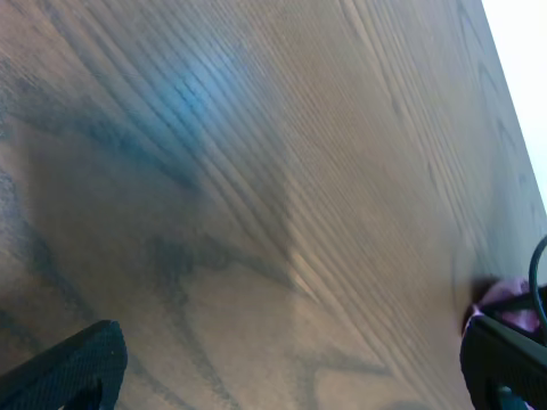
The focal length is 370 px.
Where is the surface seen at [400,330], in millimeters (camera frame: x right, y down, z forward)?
(103, 102, 296)

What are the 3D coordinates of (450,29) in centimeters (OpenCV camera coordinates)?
(20.4, -20.2, 41.5)

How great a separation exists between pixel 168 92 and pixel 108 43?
0.029 metres

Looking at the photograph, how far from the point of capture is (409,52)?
13.20 inches

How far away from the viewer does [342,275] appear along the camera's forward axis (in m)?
0.246

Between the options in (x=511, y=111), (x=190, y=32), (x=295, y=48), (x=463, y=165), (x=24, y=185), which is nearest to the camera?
(x=24, y=185)

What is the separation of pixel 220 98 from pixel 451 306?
0.323 metres

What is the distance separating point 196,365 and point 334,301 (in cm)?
10.4

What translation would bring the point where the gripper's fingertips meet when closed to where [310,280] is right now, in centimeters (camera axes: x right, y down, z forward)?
(2.0, 1.2, 12.9)

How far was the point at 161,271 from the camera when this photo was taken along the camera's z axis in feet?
0.519

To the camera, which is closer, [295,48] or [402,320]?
[295,48]

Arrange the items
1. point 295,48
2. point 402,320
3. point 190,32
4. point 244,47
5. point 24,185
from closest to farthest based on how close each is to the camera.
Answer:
point 24,185, point 190,32, point 244,47, point 295,48, point 402,320

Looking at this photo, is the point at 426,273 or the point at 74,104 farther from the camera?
the point at 426,273

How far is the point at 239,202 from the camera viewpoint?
18.9cm

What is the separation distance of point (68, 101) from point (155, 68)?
4.0 cm

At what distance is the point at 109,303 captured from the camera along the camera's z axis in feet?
0.470

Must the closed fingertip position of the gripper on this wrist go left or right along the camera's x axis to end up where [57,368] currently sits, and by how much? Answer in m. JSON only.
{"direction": "left", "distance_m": 0.046}

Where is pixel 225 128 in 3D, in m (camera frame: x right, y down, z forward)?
(-0.024, -0.038, 0.185)

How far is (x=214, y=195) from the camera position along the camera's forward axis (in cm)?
17.9

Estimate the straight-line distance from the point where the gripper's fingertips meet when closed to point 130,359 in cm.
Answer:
8.3

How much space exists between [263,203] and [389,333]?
6.34 inches

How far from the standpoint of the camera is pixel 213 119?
0.593 ft

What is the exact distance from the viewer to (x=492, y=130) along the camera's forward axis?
512 mm

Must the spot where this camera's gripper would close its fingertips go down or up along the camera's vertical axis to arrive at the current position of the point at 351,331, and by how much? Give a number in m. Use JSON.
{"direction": "down", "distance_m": 0.053}

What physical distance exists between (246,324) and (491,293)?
13.28 inches

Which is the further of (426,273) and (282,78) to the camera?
(426,273)

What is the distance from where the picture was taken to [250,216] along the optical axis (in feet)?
0.636
